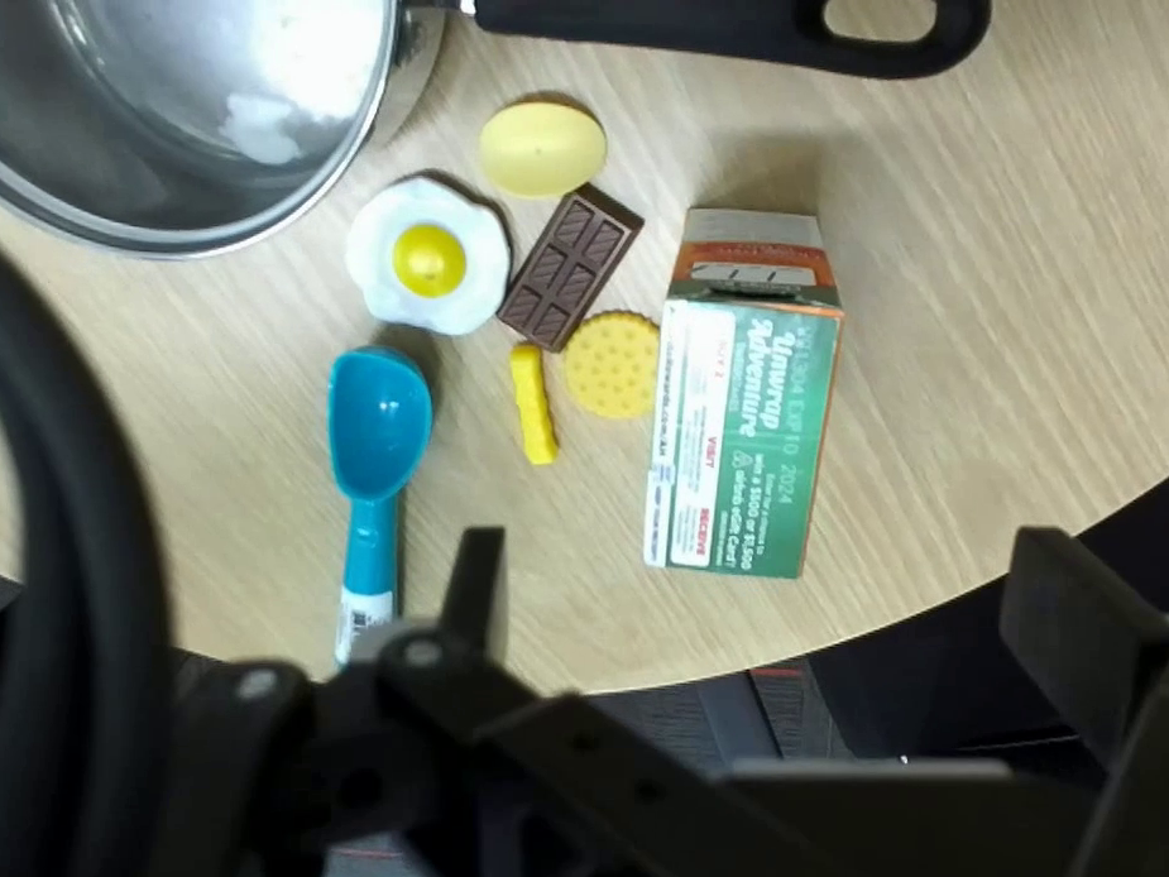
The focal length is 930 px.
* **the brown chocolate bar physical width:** 3 centimetres
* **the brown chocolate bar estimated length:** 7 centimetres
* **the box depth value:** 26 centimetres
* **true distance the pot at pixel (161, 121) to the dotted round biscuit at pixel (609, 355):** 20 centimetres
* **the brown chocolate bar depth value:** 36 centimetres
